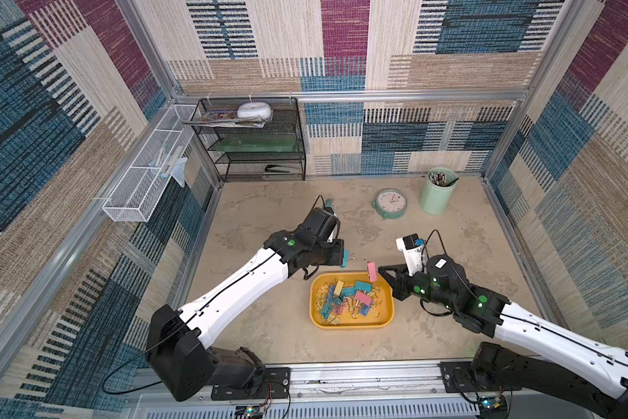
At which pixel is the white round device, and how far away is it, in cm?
(253, 109), 90.8 cm
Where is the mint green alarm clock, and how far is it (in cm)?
(389, 203), 110.0 cm
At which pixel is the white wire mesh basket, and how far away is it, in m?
(134, 198), 0.712 m
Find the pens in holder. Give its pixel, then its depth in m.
(440, 179), 0.977 m
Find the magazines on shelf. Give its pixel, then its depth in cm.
(213, 118), 92.8 cm
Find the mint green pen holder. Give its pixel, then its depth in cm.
(435, 199), 105.3 cm
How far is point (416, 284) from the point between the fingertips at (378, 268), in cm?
12.4
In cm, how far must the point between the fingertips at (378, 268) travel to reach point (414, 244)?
13.8
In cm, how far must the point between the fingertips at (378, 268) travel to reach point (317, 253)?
20.0
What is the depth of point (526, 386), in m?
0.595
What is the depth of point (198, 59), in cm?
86.2
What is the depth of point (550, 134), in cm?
89.0
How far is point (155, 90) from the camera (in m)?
0.878
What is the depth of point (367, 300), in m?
0.862
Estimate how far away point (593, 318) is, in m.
0.755
